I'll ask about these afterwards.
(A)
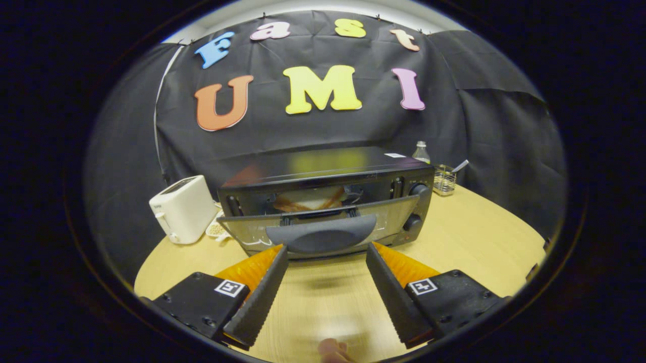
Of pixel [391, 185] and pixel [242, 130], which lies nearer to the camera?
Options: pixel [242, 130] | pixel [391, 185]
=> pixel [391, 185]
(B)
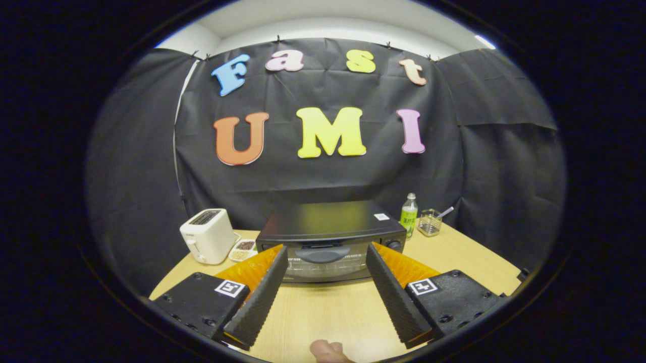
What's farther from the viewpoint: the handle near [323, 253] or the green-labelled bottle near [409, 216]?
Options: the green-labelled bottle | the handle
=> the green-labelled bottle
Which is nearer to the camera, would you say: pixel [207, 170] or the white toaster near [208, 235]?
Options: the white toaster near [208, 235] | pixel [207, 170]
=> the white toaster near [208, 235]
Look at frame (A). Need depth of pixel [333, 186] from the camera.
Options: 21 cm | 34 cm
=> 21 cm
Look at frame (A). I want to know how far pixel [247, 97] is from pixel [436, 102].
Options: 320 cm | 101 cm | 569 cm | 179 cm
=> 101 cm
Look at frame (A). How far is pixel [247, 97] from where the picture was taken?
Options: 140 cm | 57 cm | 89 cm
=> 57 cm
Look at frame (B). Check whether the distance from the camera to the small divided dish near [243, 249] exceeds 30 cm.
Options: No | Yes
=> Yes
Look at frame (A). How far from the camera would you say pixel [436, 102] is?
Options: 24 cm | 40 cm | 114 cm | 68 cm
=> 68 cm
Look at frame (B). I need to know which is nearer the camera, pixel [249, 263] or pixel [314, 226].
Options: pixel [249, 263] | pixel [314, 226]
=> pixel [249, 263]
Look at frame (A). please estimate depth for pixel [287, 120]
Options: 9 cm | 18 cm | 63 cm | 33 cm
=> 63 cm
